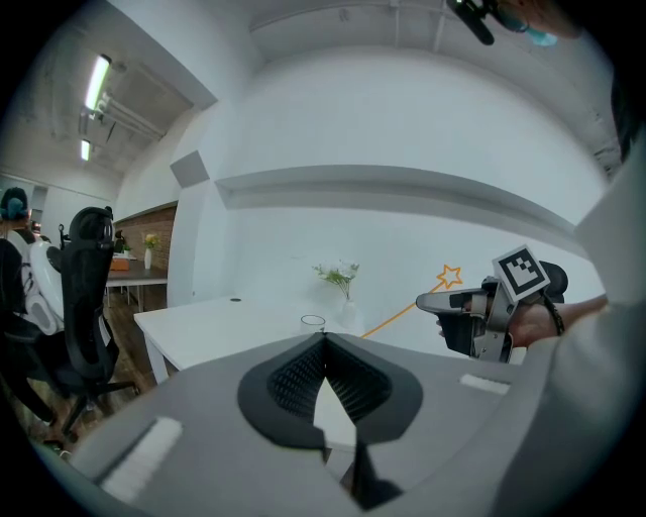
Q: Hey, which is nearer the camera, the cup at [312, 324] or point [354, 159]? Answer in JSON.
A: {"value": "cup at [312, 324]"}
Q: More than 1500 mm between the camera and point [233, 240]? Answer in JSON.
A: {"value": false}
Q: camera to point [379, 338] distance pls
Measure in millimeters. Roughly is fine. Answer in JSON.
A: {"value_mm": 690}
